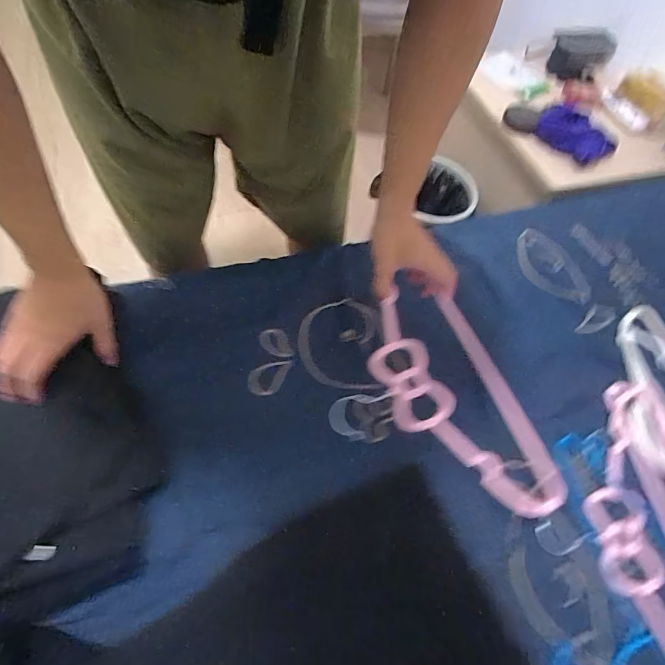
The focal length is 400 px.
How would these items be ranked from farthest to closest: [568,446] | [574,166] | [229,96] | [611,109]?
[611,109] > [574,166] > [568,446] > [229,96]

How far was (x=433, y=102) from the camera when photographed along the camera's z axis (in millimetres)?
412

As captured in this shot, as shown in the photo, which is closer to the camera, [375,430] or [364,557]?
[364,557]

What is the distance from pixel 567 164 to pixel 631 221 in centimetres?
19.3

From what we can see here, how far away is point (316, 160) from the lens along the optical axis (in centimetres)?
57.8

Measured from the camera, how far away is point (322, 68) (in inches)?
18.93

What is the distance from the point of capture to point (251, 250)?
1.27m

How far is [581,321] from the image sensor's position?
0.62 meters

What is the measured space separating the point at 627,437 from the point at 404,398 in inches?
12.00

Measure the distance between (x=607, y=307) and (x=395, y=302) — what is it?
13.69 inches

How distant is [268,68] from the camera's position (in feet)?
1.49

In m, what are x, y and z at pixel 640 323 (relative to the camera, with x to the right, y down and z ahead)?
(0.463, -0.014, 0.609)

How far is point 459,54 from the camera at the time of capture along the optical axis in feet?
1.26

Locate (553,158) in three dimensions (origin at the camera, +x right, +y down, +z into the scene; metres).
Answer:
(0.428, -0.337, 0.785)

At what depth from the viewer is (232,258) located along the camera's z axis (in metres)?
1.25

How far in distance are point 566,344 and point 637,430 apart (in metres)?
0.14

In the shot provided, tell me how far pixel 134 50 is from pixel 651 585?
78.7 centimetres

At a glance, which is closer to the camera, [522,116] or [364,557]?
[364,557]

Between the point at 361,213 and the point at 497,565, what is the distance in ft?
2.76

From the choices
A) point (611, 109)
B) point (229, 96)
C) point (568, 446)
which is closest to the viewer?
point (229, 96)

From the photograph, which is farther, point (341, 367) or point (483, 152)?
point (483, 152)

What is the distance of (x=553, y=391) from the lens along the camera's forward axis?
22.59 inches

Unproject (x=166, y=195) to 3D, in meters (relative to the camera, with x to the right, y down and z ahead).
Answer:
(-0.236, -0.194, 0.575)
